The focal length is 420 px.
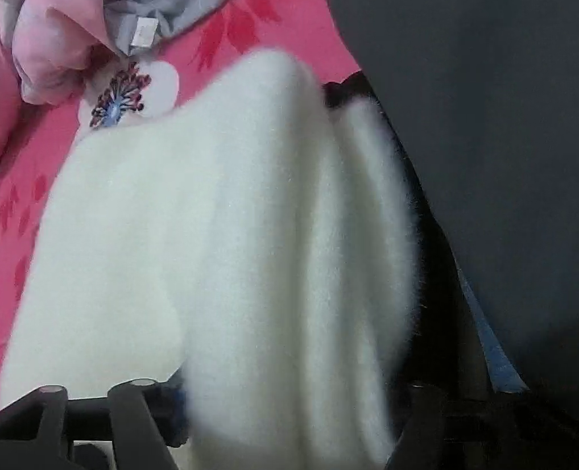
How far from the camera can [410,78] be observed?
0.383 feet

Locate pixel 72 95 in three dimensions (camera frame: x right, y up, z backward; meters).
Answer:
(-0.343, 0.228, -0.587)

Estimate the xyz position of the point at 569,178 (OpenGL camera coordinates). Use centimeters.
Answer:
(5.5, 1.2, -7.1)

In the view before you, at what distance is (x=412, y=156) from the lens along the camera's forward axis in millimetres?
119

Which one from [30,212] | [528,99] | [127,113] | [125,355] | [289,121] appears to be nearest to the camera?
[528,99]

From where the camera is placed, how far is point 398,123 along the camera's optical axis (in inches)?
4.82

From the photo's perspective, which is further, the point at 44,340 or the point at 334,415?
the point at 44,340

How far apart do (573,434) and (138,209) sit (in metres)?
0.171

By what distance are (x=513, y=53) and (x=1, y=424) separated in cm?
13.8

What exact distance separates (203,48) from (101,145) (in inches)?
9.80

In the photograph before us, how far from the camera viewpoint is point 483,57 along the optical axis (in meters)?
0.092

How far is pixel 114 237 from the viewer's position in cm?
17.5

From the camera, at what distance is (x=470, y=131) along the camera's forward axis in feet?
0.318

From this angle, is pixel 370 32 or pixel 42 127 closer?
pixel 370 32

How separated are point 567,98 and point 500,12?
0.032 m

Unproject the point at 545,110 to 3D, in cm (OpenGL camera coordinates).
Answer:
(5.5, 2.8, -7.6)

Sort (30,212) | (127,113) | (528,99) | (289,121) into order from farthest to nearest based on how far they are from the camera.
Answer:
(30,212) > (127,113) > (289,121) > (528,99)

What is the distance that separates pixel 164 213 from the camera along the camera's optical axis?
6.32 inches

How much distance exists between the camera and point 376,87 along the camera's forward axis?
125 millimetres

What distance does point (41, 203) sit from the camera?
0.577m

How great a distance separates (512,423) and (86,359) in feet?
0.488

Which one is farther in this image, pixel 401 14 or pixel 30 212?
pixel 30 212
